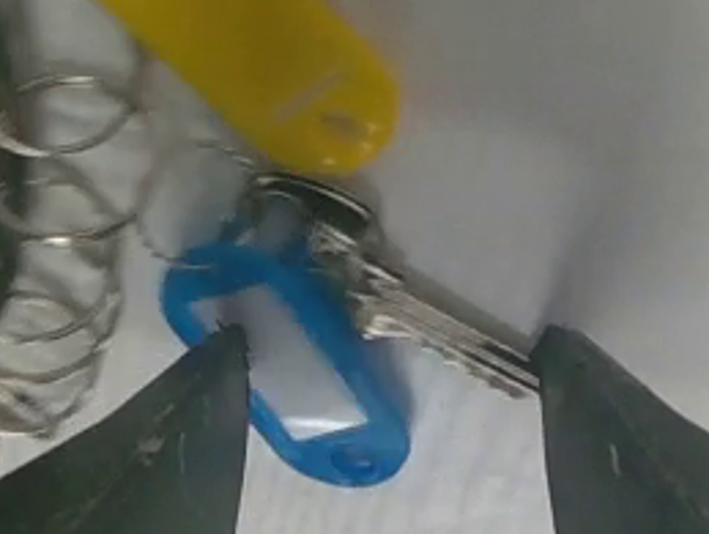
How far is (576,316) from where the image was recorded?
0.485 ft

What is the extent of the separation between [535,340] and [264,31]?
0.058 m

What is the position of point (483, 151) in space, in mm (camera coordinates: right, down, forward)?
(17, -15, 137)

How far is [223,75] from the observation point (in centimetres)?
12.9

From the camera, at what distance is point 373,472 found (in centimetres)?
16.0

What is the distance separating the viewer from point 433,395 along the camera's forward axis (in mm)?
158

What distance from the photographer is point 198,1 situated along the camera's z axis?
0.411 ft

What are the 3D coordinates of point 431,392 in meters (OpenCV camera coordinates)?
(0.011, 0.018, 0.157)

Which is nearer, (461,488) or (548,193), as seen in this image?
(548,193)

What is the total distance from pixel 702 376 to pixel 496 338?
0.030 meters

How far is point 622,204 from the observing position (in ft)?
0.454

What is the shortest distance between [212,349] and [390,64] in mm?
42

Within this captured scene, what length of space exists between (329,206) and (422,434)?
4.1cm

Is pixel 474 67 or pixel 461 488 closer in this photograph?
pixel 474 67

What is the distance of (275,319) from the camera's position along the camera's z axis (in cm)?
14.8

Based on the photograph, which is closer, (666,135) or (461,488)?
(666,135)

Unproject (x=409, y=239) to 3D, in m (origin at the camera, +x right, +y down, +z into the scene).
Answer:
(0.008, -0.004, 0.145)

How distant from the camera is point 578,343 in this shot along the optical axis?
0.443 feet

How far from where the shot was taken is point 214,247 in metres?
0.146

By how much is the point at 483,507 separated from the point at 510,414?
19 millimetres
